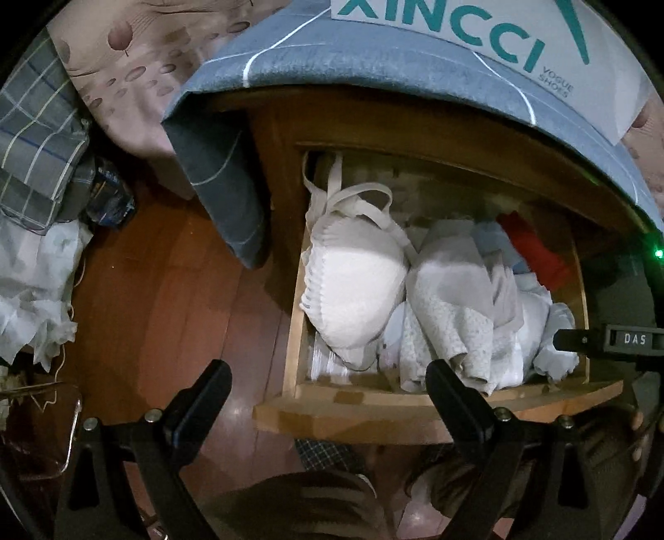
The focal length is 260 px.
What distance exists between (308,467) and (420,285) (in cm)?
40.4

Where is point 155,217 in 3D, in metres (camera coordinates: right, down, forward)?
(-0.537, -0.212, 0.642)

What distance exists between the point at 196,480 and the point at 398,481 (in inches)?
19.06

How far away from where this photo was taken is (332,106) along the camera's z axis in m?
0.14

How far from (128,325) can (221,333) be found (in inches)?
12.06

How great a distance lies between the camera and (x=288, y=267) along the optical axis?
584 millimetres

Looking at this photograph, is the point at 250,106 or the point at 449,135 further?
the point at 449,135

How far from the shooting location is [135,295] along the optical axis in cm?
56.4

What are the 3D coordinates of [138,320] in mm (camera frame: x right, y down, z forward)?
(-508, 94, 542)

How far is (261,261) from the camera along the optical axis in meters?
0.39

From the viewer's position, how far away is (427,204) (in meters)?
0.32

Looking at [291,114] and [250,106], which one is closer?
[250,106]

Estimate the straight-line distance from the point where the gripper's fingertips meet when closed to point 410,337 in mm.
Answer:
83

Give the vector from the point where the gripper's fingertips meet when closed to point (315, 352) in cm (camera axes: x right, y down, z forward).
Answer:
(-1.3, 3.7, 13.5)

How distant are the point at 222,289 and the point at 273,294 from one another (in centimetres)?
12.7

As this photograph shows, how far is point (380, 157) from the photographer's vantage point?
302 mm

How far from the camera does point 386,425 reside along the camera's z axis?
0.13m

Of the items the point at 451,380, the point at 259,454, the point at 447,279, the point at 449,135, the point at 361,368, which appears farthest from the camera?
the point at 259,454

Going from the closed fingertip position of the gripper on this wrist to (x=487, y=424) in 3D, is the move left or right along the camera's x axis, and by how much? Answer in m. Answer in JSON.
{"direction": "right", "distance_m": 0.050}

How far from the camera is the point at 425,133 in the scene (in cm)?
14.3

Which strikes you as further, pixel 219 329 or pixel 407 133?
pixel 219 329

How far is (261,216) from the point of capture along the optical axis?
0.29m

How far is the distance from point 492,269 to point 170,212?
0.80 m

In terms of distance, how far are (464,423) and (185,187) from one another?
2.210 feet

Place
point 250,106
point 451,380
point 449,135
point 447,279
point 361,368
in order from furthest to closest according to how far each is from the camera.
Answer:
1. point 361,368
2. point 447,279
3. point 449,135
4. point 250,106
5. point 451,380

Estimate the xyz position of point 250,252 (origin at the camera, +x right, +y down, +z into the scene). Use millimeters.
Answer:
(-103, -45, 328)

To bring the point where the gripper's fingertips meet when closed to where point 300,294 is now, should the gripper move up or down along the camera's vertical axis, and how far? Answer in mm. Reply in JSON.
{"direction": "up", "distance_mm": 28}
